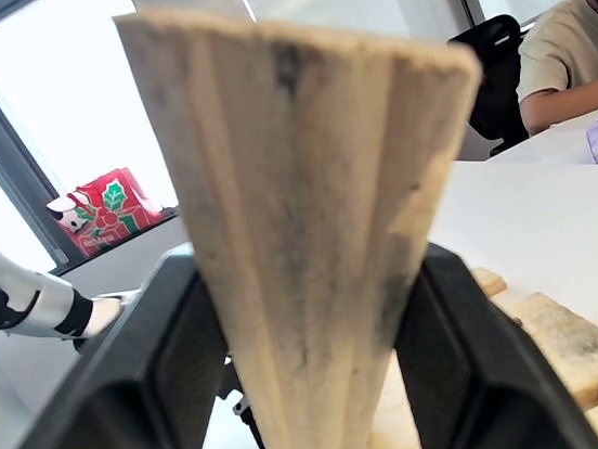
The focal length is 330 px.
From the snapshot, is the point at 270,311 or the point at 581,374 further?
the point at 581,374

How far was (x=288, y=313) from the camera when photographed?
67mm

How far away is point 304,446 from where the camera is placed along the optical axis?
0.321 ft

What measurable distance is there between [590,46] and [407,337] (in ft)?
3.852

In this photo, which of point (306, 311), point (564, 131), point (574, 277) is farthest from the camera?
point (564, 131)

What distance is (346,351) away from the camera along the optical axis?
7.4 cm

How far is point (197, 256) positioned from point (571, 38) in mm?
1172

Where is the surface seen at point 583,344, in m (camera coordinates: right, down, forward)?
(0.200, 0.084, 0.227)

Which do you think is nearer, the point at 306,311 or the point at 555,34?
the point at 306,311

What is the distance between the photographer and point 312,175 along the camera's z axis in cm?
5.5

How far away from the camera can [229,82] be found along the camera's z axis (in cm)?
4.8

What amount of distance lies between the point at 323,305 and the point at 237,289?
0.057 ft

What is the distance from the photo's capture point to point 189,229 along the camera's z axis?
2.43 inches

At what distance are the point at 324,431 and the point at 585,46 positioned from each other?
3.854 ft

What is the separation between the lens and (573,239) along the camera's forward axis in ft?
1.230

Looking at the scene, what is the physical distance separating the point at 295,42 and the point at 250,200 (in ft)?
0.083

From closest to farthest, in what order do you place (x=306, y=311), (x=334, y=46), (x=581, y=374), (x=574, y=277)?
(x=334, y=46) < (x=306, y=311) < (x=581, y=374) < (x=574, y=277)

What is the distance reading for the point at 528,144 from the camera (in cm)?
76.6

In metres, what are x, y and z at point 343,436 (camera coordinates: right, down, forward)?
(0.013, 0.062, 0.095)

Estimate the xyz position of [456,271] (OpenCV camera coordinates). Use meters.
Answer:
(0.031, 0.009, 0.065)

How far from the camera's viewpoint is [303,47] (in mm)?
45

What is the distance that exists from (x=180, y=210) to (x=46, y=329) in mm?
425
